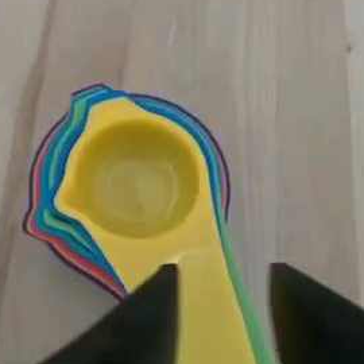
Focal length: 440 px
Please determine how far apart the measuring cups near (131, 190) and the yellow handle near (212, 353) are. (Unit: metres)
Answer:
0.068 metres
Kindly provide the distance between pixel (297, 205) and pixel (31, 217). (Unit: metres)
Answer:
0.143 metres
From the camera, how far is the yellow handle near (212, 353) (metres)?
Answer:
0.148 metres
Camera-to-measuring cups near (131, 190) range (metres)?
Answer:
0.173 metres
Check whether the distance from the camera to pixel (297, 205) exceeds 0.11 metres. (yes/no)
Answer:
yes
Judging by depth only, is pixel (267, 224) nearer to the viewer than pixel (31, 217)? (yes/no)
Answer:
no
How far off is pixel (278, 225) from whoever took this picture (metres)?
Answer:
0.237 metres
